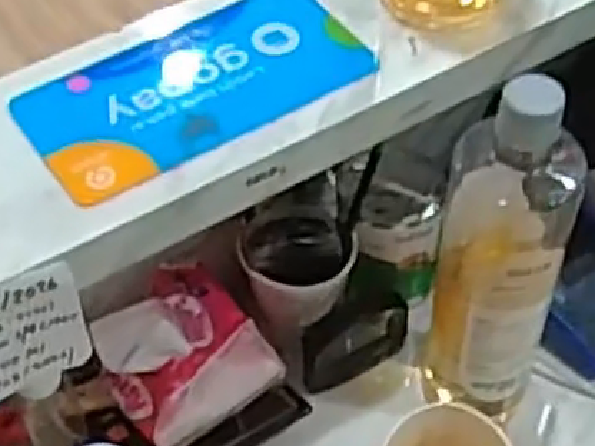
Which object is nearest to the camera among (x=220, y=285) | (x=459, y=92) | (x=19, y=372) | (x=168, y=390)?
(x=19, y=372)

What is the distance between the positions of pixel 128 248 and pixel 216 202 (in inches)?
2.04

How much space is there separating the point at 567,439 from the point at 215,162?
32.8 centimetres

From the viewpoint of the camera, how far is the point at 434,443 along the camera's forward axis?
656 mm

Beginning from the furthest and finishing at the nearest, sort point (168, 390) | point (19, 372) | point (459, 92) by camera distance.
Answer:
point (168, 390)
point (459, 92)
point (19, 372)

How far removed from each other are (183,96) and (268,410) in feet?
0.762

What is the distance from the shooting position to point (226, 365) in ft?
2.161

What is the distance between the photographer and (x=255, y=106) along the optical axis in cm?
54.7

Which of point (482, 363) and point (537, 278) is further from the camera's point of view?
point (482, 363)

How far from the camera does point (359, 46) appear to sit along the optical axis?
57.3 centimetres

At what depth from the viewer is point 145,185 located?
511 millimetres

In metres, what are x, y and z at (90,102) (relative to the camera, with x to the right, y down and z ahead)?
(-0.107, -0.062, 0.545)

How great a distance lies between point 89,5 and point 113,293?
1728mm

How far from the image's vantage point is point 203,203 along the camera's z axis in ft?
1.716

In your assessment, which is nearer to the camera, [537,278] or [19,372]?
[19,372]

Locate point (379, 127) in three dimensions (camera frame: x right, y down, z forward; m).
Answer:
(0.043, -0.049, 0.552)

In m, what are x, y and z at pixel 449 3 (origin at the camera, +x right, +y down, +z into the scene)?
(0.083, -0.119, 0.584)

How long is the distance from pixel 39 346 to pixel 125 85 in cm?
14.5

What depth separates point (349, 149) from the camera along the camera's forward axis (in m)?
0.548

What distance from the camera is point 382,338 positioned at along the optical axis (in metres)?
0.729

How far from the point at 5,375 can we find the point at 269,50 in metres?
0.220

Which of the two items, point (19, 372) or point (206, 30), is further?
point (206, 30)

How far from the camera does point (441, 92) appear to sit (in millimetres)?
561
